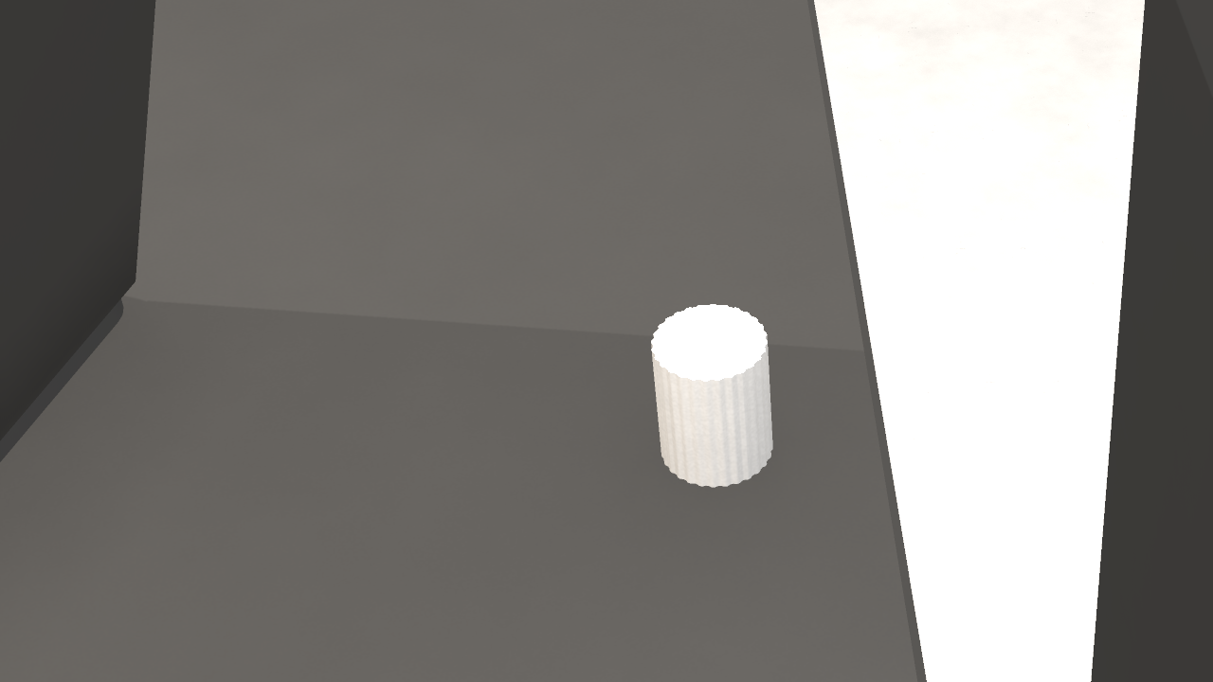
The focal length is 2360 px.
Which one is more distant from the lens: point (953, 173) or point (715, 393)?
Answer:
point (953, 173)
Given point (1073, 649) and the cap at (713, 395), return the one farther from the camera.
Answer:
point (1073, 649)
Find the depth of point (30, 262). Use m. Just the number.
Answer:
0.492
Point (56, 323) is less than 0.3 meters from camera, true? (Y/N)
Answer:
N
